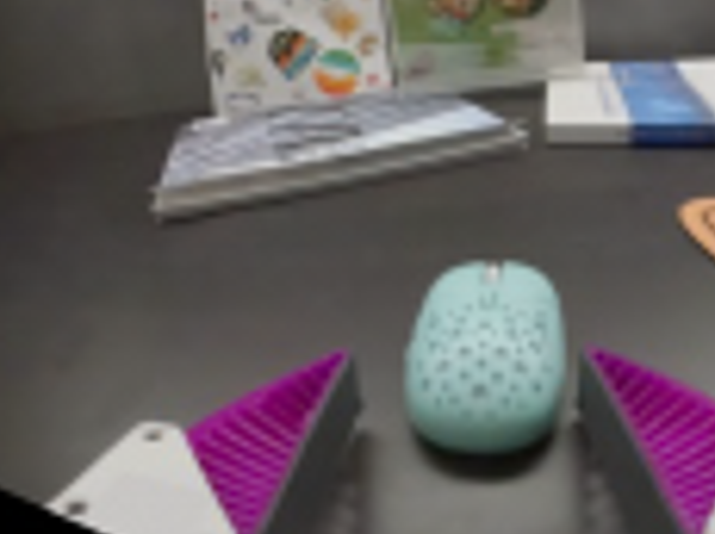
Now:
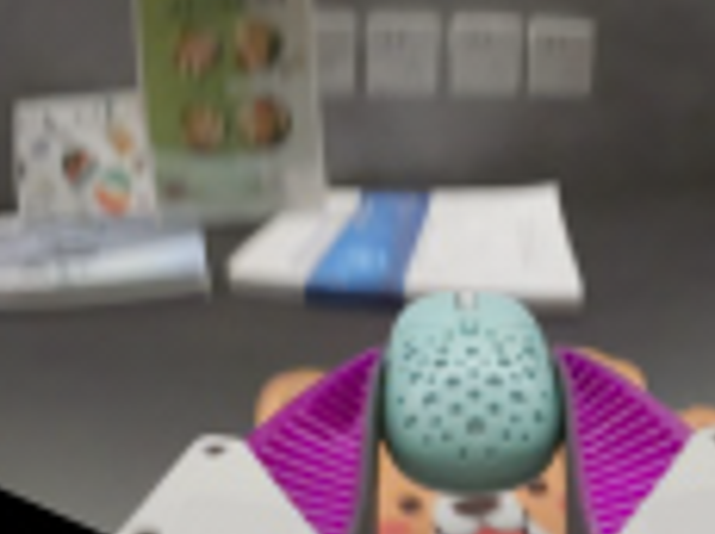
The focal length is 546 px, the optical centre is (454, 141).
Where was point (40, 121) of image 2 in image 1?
[238, 9]
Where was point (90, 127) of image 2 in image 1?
[303, 10]
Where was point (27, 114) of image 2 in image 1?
[220, 4]
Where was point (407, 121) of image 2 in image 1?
out of view
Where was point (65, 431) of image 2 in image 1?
hidden
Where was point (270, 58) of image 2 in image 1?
out of view
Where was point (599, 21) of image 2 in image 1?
out of view
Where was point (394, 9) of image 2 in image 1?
out of view
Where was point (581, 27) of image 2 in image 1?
out of view
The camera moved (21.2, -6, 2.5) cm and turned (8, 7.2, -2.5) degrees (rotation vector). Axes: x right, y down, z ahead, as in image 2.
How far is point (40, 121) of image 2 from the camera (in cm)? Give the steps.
In image 1: (238, 9)
Lens distortion: too large to triangulate
Estimated depth ≈ 54.5 cm
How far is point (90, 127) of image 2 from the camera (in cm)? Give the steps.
In image 1: (303, 10)
Lens distortion: too large to triangulate
Estimated depth ≈ 57.3 cm
